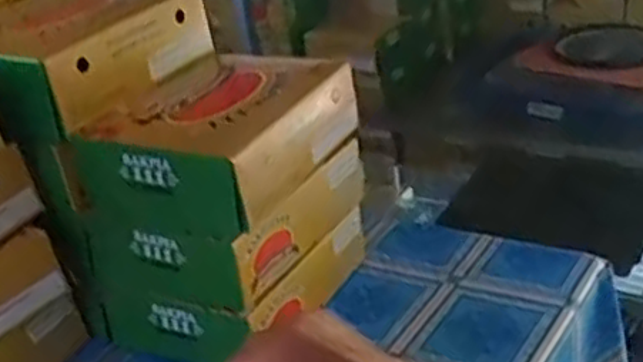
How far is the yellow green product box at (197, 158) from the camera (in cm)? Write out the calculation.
Endpoints: (89, 204), (344, 61)
Real size ≈ 19.9 cm
Size in pixels = √((344 - 89)² + (204 - 61)²) = 292 px
Focal length ≈ 850 px
Depth = focal length · real size / size in pixels = 850 · 19.9 / 292 = 57.9 cm
